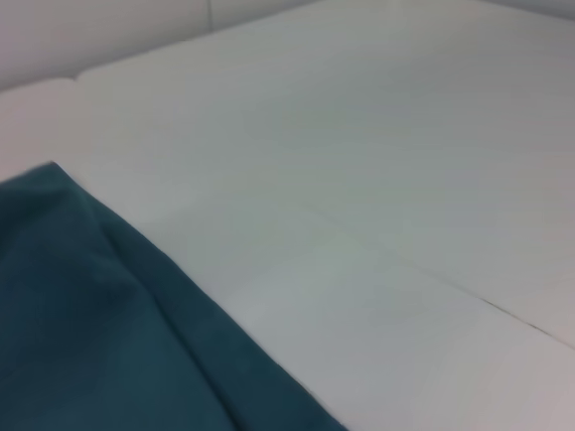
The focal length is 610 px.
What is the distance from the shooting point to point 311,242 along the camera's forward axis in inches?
17.35

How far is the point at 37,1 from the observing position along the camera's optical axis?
2.267ft

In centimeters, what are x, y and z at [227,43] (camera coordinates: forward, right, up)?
(82.0, -8.1, 23.0)

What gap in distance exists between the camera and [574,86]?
0.676m

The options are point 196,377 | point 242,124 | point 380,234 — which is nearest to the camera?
point 196,377

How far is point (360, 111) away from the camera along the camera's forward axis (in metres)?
0.631

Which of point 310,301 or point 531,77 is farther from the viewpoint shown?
point 531,77

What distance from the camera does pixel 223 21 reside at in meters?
0.883

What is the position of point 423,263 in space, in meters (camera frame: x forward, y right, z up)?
(0.418, 0.093, -0.033)

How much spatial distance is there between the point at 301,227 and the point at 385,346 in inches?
5.18

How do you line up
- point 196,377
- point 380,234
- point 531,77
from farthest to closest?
1. point 531,77
2. point 380,234
3. point 196,377

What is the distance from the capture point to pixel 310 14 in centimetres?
92.3

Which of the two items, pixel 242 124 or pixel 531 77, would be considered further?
pixel 531 77

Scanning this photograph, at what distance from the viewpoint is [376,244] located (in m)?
0.438

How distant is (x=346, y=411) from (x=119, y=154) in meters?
0.345

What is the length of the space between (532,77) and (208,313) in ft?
1.659

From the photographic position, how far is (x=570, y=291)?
0.392m

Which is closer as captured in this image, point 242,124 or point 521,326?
point 521,326

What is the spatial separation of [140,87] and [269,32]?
0.240 meters

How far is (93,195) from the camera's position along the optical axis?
0.501m

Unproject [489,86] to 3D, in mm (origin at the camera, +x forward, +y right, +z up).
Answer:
(680, 223, 143)

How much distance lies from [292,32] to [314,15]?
0.295ft

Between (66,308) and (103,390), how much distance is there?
2.88 inches
